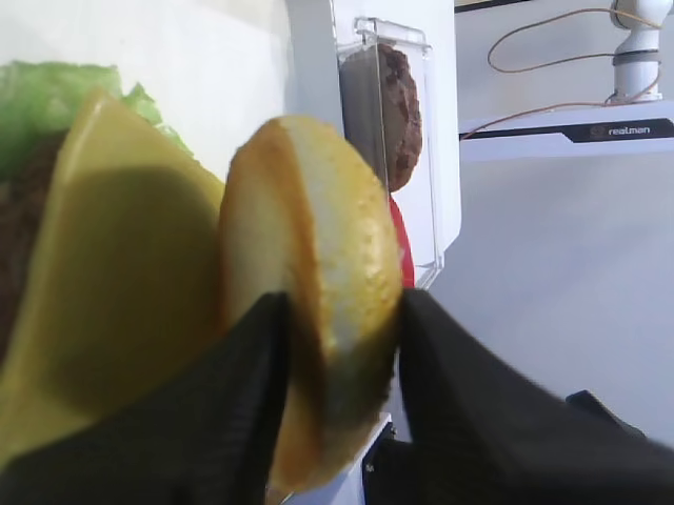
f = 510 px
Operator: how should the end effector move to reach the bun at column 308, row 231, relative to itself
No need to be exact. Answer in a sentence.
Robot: The end effector reaches the bun at column 308, row 231 with its fingertips after moving 0.01 meters left, 0.03 meters up and 0.00 meters back.
